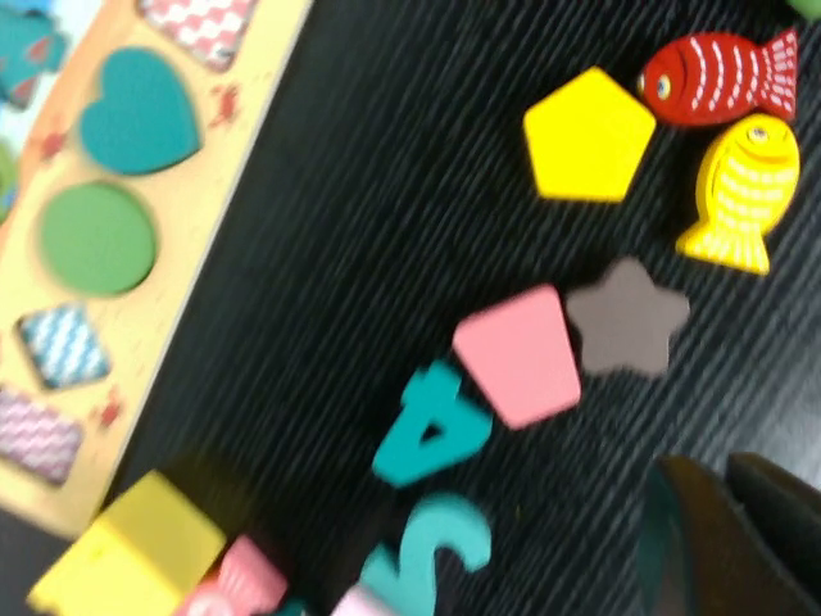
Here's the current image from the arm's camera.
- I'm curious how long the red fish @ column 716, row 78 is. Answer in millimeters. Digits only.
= 40
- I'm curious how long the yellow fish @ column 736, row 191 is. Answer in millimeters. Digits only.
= 40
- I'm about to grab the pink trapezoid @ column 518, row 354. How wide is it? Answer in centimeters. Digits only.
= 3.0
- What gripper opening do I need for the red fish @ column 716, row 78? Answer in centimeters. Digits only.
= 2.3
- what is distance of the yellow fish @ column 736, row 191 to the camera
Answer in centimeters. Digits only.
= 20.7
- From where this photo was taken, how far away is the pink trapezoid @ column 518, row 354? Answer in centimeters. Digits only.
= 22.5
